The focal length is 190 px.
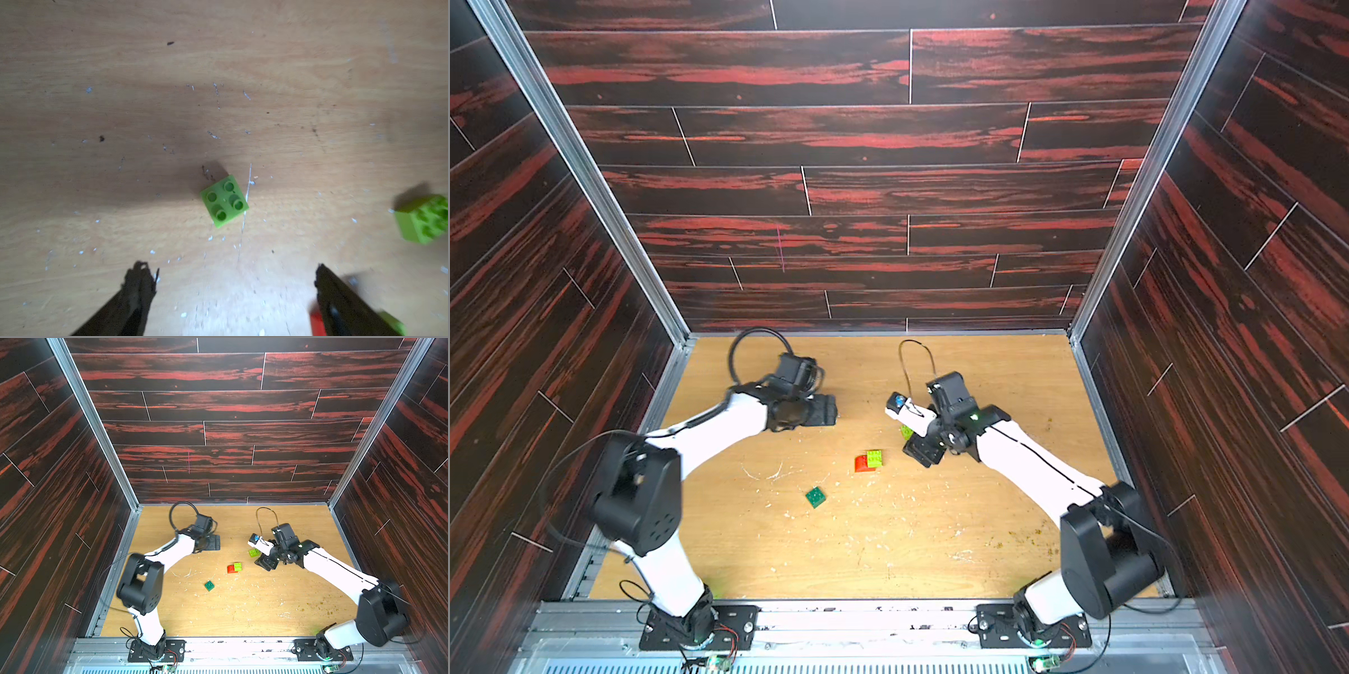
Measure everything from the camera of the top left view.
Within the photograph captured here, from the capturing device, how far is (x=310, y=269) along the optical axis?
0.182m

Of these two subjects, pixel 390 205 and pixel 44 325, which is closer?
pixel 44 325

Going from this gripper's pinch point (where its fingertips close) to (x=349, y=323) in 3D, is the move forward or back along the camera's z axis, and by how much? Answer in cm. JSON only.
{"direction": "back", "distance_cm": 2.9}

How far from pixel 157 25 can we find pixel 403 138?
283mm

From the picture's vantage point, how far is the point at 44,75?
165mm

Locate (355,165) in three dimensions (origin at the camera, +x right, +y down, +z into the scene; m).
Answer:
(0.142, -0.002, 0.197)

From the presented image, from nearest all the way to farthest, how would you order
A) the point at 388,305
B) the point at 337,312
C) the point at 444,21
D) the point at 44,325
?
the point at 337,312
the point at 44,325
the point at 388,305
the point at 444,21

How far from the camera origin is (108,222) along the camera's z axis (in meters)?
0.163

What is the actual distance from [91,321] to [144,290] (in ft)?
0.084

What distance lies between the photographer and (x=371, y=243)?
0.631ft

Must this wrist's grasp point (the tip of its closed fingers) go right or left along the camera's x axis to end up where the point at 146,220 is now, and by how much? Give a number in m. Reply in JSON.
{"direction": "left", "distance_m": 0.071}

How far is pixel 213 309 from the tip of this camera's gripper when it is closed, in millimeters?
101

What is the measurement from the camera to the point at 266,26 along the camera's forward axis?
19.5cm

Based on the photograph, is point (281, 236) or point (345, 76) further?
point (345, 76)

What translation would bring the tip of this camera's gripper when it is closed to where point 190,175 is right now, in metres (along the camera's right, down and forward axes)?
(-0.033, -0.045, 0.079)

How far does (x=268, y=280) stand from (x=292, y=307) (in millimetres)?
35

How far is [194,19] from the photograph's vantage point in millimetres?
185

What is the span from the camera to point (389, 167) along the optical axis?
20.2 centimetres

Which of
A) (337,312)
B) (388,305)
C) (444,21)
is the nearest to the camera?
(337,312)

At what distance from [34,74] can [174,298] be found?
0.698 feet

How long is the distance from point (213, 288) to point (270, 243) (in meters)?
0.065

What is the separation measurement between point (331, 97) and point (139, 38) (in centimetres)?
19.8

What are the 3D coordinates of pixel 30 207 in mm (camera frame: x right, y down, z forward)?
(-155, 29, 157)

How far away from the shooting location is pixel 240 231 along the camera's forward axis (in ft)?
0.577

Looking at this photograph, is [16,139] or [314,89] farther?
[314,89]

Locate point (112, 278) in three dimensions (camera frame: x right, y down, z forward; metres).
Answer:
(-0.093, 0.086, 0.160)

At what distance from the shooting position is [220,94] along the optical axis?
18.3 cm
